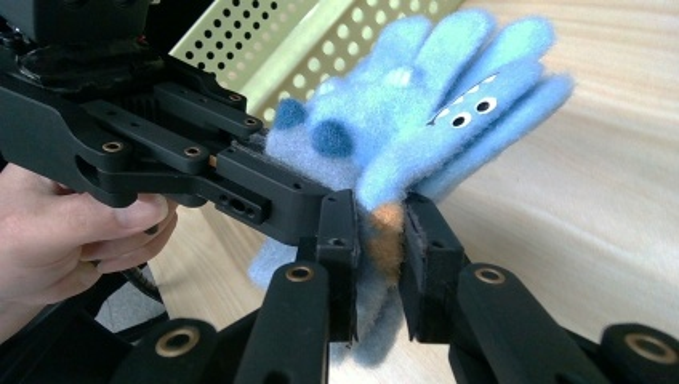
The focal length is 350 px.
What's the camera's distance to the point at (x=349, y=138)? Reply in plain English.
Looks like 11.0 centimetres.
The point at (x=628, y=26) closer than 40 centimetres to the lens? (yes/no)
Yes
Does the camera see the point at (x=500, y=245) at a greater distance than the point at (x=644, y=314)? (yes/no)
Yes
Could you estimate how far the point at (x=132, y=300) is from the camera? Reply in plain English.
142.0 centimetres.
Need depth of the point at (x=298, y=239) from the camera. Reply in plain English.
Around 9.4 centimetres.
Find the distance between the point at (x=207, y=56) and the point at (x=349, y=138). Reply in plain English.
About 34.4 centimetres apart.
